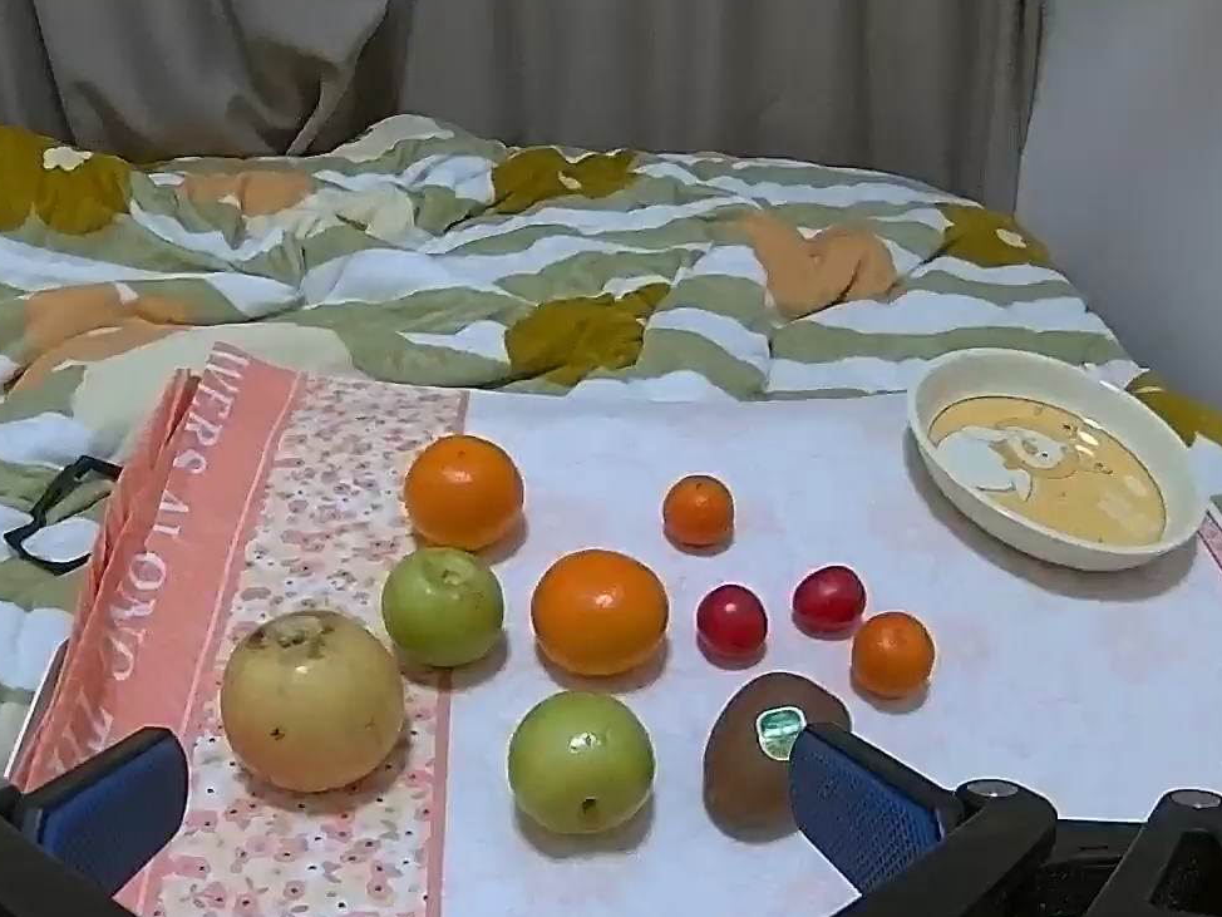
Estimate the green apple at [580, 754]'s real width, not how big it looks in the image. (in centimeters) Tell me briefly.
The green apple at [580, 754]: about 5.3 centimetres.
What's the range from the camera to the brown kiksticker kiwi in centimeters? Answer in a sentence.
The camera is 33.0 centimetres from the brown kiksticker kiwi.
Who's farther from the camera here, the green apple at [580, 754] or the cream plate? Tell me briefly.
The cream plate.
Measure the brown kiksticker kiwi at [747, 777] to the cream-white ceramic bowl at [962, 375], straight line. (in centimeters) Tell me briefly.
Around 35.6 centimetres, point to point.
